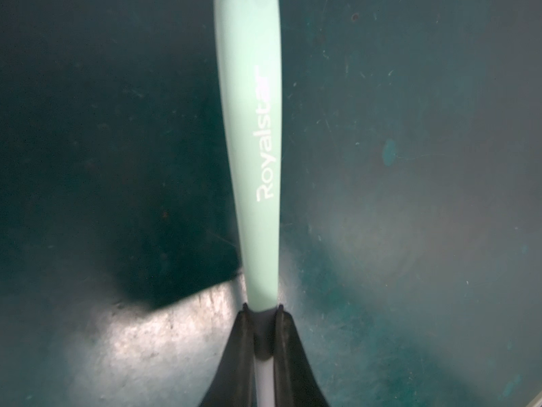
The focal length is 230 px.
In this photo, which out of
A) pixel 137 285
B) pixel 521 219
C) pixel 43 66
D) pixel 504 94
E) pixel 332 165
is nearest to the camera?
pixel 43 66

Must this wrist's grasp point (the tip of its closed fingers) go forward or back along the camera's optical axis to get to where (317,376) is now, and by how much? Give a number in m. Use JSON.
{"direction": "forward", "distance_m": 0.053}

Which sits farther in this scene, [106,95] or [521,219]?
[521,219]

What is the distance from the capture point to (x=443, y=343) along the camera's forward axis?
201 millimetres

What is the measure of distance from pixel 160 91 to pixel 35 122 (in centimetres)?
4.3

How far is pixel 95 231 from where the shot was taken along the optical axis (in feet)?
0.291

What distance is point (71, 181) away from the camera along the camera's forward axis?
8.3 cm

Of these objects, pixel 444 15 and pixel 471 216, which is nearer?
pixel 444 15

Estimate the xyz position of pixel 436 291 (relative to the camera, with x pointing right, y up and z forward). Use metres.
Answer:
(0.129, -0.064, 0.184)

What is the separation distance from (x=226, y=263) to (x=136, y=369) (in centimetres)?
6.0

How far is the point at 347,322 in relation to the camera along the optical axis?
0.152 meters

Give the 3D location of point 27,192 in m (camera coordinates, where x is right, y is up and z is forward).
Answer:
(-0.088, 0.004, 0.079)

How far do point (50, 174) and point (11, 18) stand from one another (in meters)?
0.048

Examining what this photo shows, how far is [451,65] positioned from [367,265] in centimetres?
13.3

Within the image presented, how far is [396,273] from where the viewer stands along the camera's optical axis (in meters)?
0.163

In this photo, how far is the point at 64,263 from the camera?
0.087 metres

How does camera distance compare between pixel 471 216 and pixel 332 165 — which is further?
pixel 471 216

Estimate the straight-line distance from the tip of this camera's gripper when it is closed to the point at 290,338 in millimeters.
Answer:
23

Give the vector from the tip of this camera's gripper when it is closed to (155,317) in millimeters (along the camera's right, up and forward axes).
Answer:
(-50, -1, 7)

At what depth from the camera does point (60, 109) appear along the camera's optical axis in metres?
0.078

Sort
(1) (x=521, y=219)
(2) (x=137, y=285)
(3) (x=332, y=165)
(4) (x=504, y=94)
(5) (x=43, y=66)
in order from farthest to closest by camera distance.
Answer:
1. (1) (x=521, y=219)
2. (4) (x=504, y=94)
3. (3) (x=332, y=165)
4. (2) (x=137, y=285)
5. (5) (x=43, y=66)

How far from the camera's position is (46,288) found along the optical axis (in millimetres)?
86

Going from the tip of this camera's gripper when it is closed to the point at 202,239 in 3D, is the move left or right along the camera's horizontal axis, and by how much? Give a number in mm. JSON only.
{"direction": "left", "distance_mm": 30}

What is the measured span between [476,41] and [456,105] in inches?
1.63

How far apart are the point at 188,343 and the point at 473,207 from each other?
22.1cm

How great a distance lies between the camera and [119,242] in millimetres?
93

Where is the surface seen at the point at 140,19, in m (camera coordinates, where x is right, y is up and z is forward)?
(-0.049, 0.065, 0.082)
